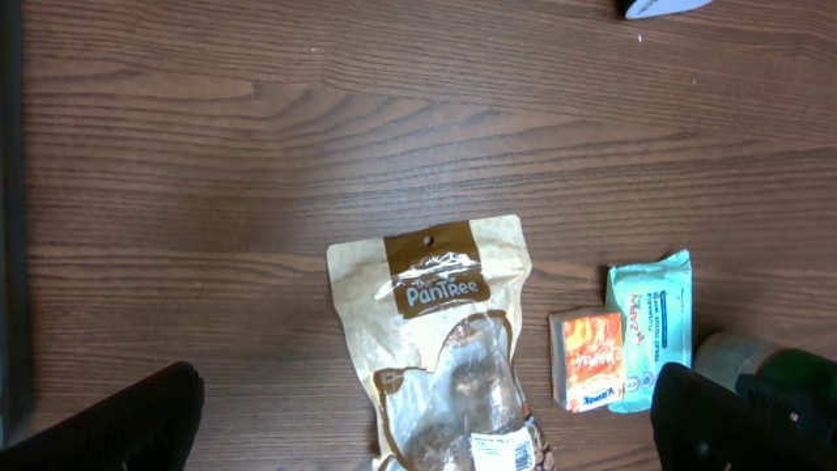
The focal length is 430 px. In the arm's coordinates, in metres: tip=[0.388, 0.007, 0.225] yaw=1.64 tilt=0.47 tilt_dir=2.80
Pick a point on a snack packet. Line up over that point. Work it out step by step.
Snack packet: at (425, 283)
Where the gripper would land: (357, 273)
Offset right in the picture ~ 0.048 m
Offset up in the picture ~ -0.005 m
Picture right, in the arm's axes = (cos(yaw), sin(yaw)) = (cos(1.64), sin(1.64)) = (-0.069, 0.998)
Picture up, in the arm's axes = (-sin(yaw), cos(yaw)) = (-0.998, -0.069)
Move = offset right * picture right + offset up * picture up = 0.048 * (-0.069, 0.998) + (-0.005) * (-0.998, -0.069) = (0.002, 0.048) m
Target = tip + move = (0.388, 0.007) + (0.002, 0.048) = (0.390, 0.055) m
Distance to move = sqrt(0.002**2 + 0.048**2) = 0.048 m
Lined up before the move (within 0.02 m)? 0.048 >= 0.02, so no
